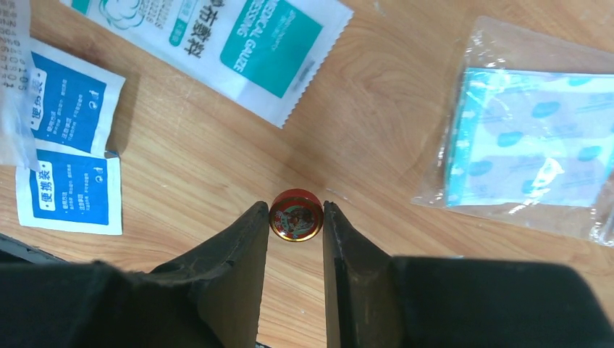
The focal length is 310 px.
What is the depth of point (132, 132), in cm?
14.7
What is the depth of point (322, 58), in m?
0.135
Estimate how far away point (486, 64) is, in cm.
14.0
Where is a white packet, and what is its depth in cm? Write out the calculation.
Location: (75, 90)
Edge pixels: (29, 87), (113, 112)
Size in the image = sqrt((113 - 29)**2 + (112 - 87)**2) = 88 px
True size ~ 3.8 cm
Depth = focal length * true size / size in the image = 310 * 3.8 / 88 = 13.4 cm
